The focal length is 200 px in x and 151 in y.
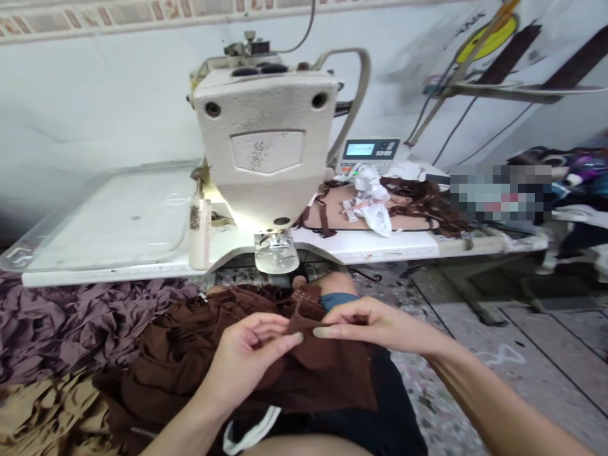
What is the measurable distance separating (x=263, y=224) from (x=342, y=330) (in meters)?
0.204

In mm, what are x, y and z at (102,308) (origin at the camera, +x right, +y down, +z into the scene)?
(-844, 457, 671)

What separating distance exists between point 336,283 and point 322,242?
0.187 meters

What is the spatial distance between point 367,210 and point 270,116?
473 mm

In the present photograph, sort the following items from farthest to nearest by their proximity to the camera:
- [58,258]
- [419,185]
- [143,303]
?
[143,303] → [419,185] → [58,258]

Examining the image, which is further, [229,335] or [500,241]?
[500,241]

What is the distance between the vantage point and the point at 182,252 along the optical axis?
42.4 centimetres

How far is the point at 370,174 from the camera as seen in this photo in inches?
23.70

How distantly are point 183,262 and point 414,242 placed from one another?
0.533 meters

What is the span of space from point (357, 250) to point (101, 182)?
2.998 ft

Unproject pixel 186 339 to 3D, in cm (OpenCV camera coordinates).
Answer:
(-22.1, 28.3, 33.7)

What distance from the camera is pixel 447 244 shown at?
54.0cm

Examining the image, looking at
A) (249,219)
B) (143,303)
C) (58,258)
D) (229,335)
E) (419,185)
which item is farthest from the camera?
(143,303)

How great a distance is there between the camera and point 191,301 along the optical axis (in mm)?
444

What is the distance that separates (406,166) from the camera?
31.19 inches

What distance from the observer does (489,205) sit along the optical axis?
56.3 centimetres

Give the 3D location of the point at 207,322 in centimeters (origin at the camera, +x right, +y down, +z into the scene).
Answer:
(-20.0, 26.1, 37.8)

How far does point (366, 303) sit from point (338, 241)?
0.234 m

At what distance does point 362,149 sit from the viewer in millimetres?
639

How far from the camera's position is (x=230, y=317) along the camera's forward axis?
0.379 meters

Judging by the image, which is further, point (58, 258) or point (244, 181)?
point (58, 258)

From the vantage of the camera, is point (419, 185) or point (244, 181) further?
point (419, 185)

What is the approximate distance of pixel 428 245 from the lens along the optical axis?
20.92 inches
